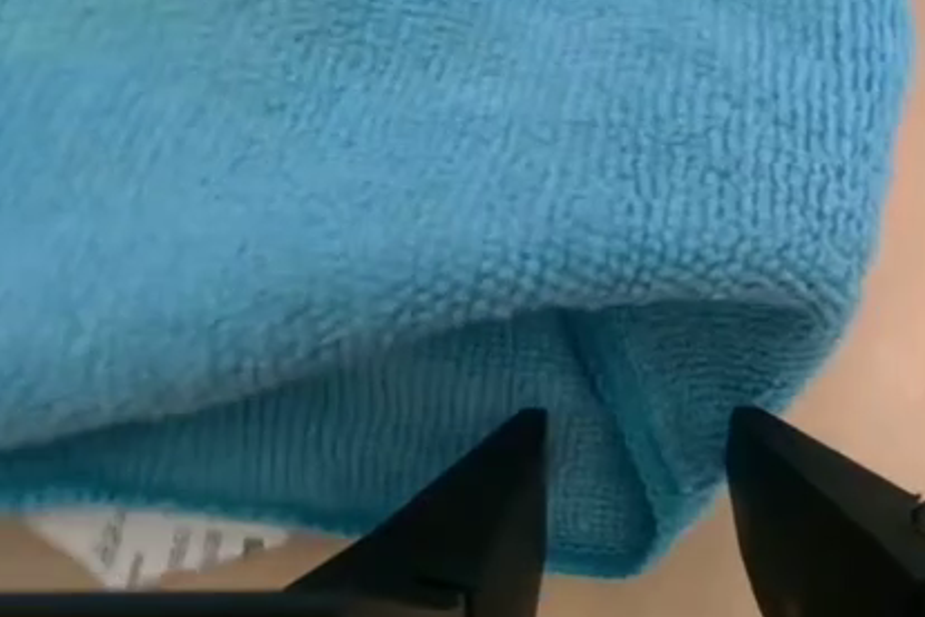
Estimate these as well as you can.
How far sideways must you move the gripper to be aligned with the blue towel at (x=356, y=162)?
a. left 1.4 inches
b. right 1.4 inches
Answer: a. left 1.4 inches
